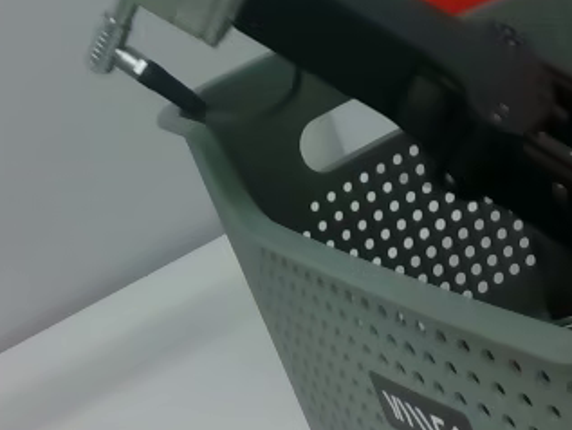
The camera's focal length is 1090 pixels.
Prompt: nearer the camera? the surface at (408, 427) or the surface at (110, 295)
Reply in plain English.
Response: It looks like the surface at (408, 427) is nearer.

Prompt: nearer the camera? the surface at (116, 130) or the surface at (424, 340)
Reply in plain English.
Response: It looks like the surface at (424, 340) is nearer.

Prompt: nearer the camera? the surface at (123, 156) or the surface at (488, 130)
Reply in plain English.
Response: It looks like the surface at (488, 130) is nearer.

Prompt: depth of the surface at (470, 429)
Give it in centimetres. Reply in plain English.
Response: I'd estimate 33.0 cm.

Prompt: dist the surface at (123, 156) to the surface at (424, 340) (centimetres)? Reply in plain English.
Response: Best guess: 58.1 cm.

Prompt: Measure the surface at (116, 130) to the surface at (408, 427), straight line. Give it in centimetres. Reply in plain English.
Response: I'd say 54.5 cm.

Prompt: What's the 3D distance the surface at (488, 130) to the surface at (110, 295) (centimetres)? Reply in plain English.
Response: Somewhere around 55.5 cm.

